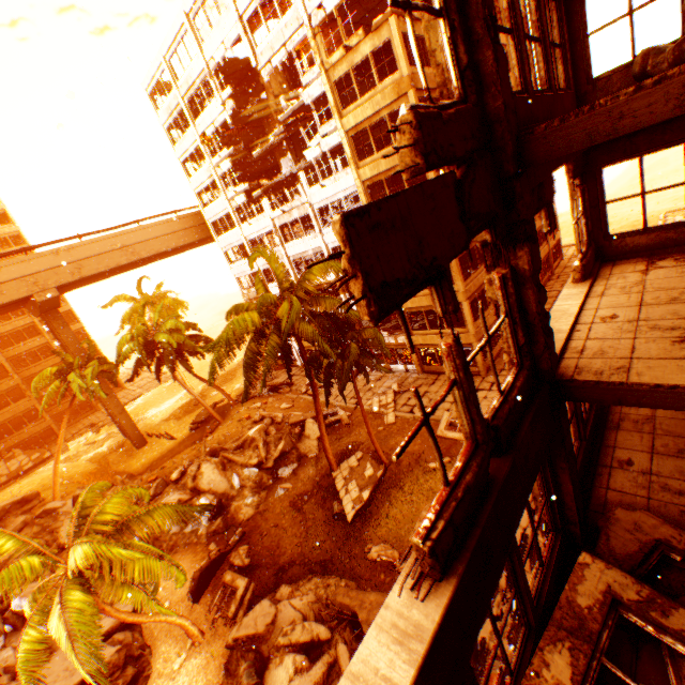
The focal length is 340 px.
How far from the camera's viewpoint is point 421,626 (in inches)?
98.0

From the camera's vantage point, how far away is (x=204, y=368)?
171 ft

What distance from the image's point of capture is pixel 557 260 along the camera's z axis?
124 feet

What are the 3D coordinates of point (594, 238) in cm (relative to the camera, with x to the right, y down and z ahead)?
(552, -228, 750)

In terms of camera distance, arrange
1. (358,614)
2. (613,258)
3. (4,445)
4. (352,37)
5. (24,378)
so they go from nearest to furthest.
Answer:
(613,258), (358,614), (352,37), (4,445), (24,378)

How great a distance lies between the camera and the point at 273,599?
13.9m

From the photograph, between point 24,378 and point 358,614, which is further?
point 24,378

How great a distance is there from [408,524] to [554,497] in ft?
35.7

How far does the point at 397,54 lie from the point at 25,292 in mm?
32300

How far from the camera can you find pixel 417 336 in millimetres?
25469

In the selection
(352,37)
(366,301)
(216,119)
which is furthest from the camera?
(216,119)

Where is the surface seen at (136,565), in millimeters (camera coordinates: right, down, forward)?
(-5654, 6124, 9398)

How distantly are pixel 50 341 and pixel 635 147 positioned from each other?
5970 centimetres

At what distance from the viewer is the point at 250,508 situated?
63.4ft

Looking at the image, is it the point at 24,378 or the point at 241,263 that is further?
the point at 24,378

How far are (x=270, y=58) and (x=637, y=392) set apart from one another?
1076 inches

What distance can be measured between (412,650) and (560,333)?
481cm

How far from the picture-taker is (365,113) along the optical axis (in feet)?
65.5

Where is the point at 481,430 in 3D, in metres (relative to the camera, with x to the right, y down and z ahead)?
(1.35, 0.86, 3.33)

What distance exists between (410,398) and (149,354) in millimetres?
23473

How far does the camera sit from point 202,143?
30.4 metres

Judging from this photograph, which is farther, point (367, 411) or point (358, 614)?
point (367, 411)

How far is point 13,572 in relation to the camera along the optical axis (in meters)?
7.78
